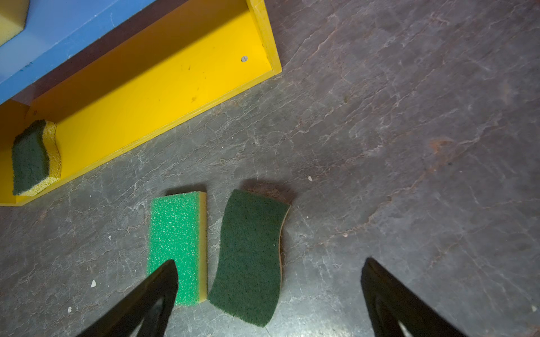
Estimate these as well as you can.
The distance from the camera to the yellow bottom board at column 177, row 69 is 29.5cm.
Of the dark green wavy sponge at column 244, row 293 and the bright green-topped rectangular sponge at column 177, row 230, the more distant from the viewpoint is the bright green-topped rectangular sponge.
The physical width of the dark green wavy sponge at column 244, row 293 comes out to 6.4cm.
